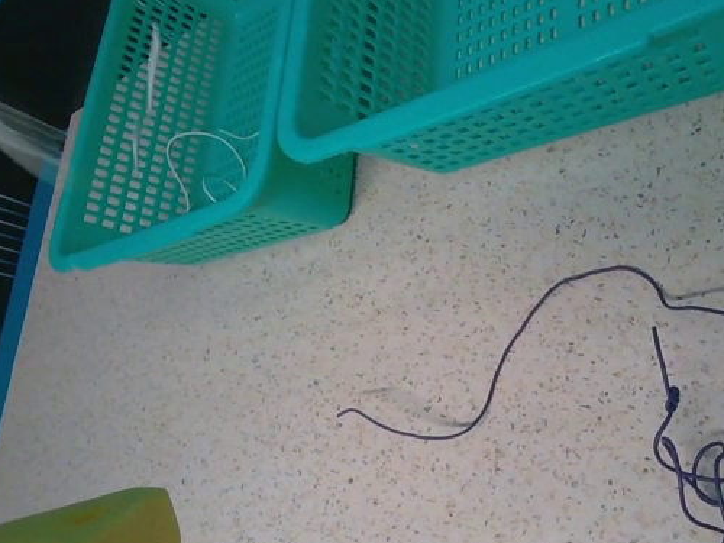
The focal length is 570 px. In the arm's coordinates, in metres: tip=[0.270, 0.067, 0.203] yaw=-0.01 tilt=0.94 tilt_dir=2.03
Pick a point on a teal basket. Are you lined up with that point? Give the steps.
Teal basket: at (435, 60)
Spot straight below the gripper: (693, 508)
Gap right in the image ≈ -0.126 m
Gap up in the image ≈ 0.300 m
Image right, in the arm's axes = (cos(yaw), sin(yaw)) = (cos(-0.01), sin(-0.01)) = (1.000, -0.010)
Image up, in the arm's axes = (-sin(yaw), cos(yaw)) = (0.010, 1.000)
Move = gap right * image right + gap up * image up = -0.126 * (1.000, -0.010) + 0.300 * (0.010, 1.000) = (-0.123, 0.301) m
Target = tip + move = (0.270, 0.067) + (-0.123, 0.301) = (0.147, 0.368) m
Length of the move = sqrt((-0.123)^2 + 0.301^2) = 0.325 m
Lined up (within 0.02 m)? 0.325 >= 0.02, so no
